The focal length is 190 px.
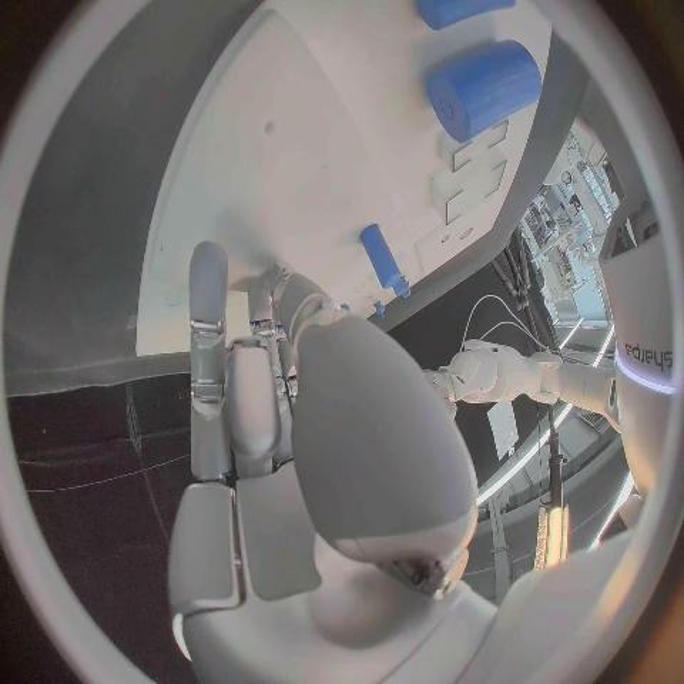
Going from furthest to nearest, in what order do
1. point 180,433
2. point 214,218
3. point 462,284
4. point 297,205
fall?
1. point 462,284
2. point 180,433
3. point 297,205
4. point 214,218

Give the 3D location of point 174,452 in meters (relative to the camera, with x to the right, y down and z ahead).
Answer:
(-0.577, 0.318, 0.510)

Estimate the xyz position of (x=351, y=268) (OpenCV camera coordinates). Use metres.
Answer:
(0.018, -0.065, 0.205)

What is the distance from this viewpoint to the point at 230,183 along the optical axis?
0.075 meters

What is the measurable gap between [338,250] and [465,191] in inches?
4.77

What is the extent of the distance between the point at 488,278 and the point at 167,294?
939mm

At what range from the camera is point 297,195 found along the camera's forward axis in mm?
101

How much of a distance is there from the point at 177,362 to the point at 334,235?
0.232 meters

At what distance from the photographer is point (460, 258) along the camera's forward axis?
0.360m

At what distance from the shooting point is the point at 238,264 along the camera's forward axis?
125 mm

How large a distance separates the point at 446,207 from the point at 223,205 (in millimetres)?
166

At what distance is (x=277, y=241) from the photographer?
0.412 feet

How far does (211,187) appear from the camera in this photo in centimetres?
7.1

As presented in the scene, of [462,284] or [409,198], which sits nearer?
[409,198]

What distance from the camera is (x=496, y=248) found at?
0.449 meters

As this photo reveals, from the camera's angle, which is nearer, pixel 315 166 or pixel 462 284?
pixel 315 166

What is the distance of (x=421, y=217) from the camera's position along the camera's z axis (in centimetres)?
16.8
